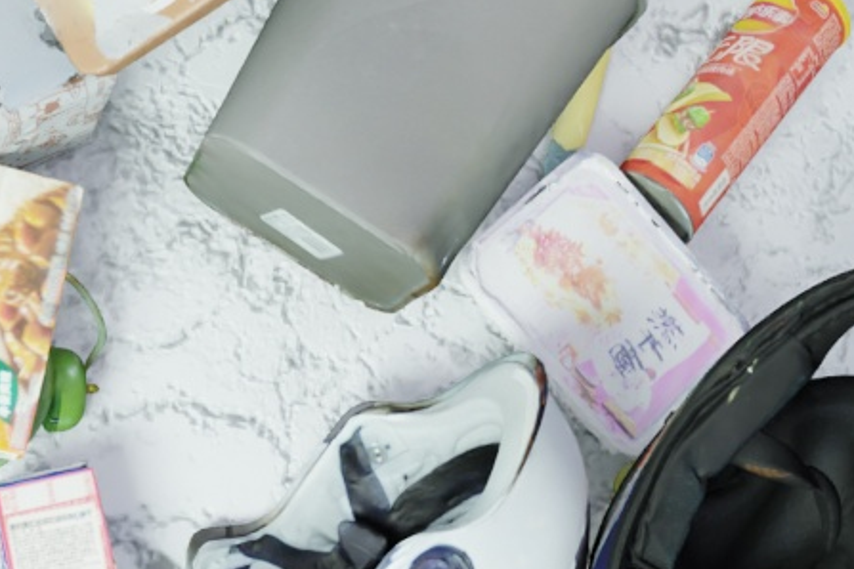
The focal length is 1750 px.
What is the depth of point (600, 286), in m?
1.096
